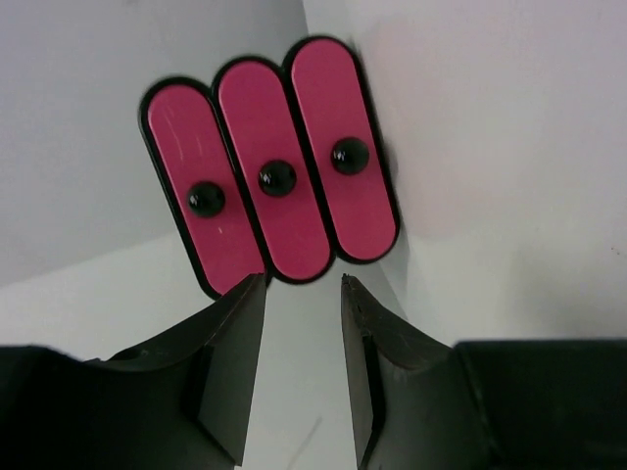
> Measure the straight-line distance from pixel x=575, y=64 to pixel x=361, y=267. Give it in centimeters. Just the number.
48.9
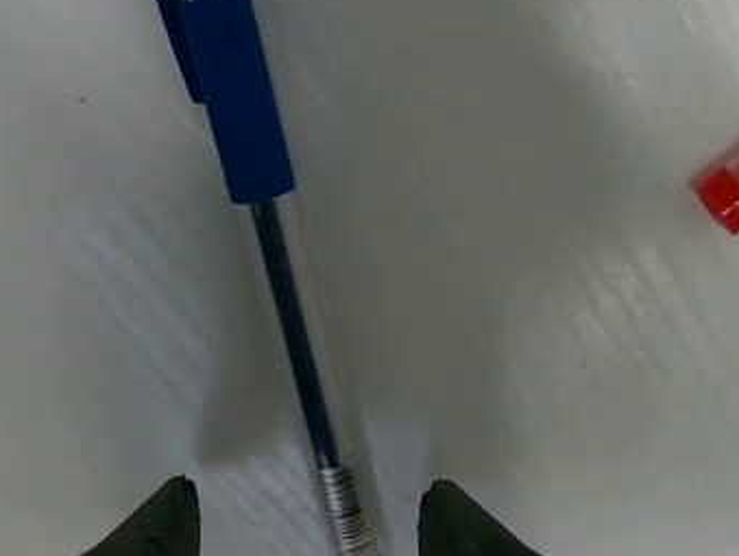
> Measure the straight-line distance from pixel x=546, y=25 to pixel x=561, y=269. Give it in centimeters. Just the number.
3.6
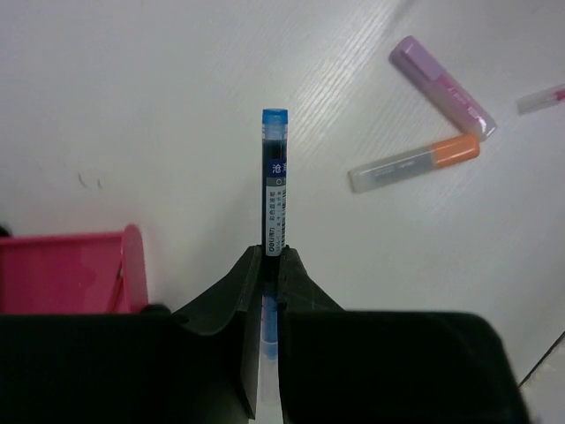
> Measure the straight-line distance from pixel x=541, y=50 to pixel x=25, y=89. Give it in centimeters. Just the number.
46.9
